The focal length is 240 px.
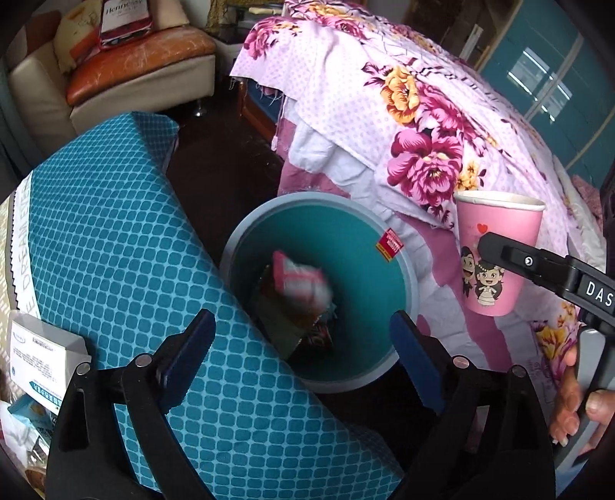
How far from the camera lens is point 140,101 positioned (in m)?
0.633

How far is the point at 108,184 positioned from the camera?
18.4 cm

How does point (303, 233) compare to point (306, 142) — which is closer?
point (303, 233)

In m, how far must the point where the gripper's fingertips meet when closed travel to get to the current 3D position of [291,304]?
0.192

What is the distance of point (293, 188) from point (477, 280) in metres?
0.440

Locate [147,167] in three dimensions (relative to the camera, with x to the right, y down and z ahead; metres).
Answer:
(-0.163, -0.088, 0.202)

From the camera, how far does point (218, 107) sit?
1046 mm

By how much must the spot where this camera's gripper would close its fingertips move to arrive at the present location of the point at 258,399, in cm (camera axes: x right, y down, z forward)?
(-3.0, 7.1, 1.1)

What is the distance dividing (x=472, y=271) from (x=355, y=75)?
1.150ft

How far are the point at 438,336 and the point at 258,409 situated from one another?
418 millimetres

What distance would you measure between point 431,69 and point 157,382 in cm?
56.1

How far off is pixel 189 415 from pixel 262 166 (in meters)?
0.921

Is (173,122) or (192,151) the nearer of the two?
(173,122)

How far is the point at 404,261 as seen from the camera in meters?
0.288

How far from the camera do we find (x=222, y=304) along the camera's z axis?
165 millimetres

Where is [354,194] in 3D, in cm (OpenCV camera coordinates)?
(10.8, -11.3, 45.9)

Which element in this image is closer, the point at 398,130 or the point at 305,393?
the point at 305,393

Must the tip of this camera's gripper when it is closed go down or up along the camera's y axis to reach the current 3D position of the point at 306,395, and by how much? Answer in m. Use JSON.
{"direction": "down", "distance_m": 0.072}

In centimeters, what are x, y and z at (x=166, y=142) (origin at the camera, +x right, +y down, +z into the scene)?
(-23.7, -19.1, 33.5)

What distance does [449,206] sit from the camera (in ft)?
0.923

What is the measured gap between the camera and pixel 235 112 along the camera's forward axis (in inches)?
41.15

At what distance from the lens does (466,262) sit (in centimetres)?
14.4

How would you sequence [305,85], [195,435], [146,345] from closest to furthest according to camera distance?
[195,435] < [146,345] < [305,85]

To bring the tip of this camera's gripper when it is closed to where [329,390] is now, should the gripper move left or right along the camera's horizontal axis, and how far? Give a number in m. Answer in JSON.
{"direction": "right", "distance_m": 0.029}

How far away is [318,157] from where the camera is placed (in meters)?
0.431

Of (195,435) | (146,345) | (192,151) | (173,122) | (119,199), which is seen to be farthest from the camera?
(192,151)

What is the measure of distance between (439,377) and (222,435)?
5.89 inches
